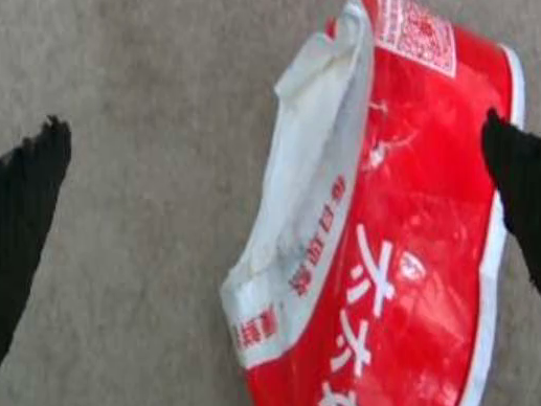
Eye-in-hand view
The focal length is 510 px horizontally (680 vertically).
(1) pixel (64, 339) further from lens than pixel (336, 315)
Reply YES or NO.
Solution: YES
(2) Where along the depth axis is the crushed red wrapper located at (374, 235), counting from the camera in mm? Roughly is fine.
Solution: 201
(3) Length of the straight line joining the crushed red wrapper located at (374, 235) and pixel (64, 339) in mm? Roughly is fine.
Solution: 138
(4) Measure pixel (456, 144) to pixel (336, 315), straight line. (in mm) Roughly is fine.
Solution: 73
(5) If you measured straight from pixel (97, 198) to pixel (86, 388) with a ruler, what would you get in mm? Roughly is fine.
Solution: 63
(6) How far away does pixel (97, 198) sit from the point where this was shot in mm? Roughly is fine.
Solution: 235
